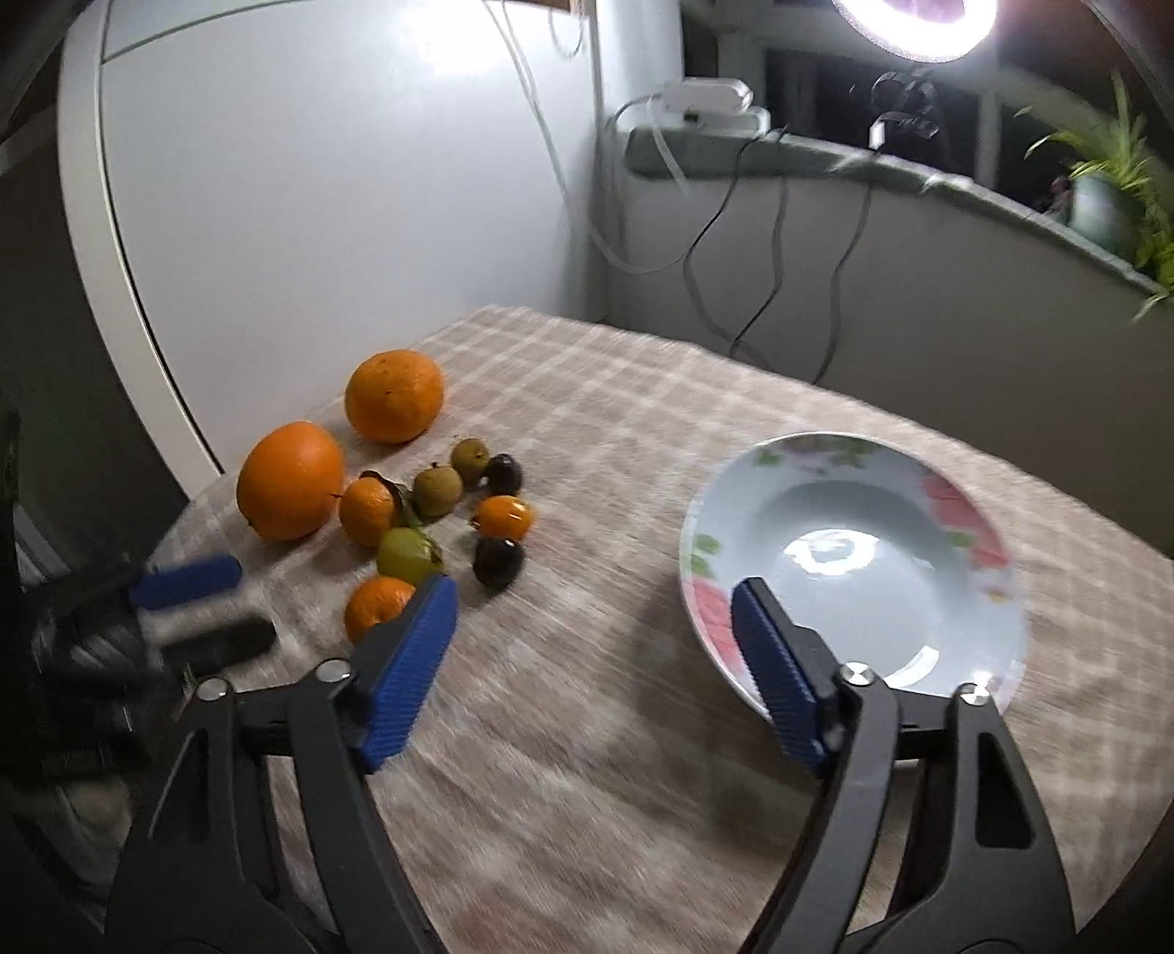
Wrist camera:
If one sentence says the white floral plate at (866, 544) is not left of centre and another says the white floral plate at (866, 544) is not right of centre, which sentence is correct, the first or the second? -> The first.
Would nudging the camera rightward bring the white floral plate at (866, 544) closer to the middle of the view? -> Yes.
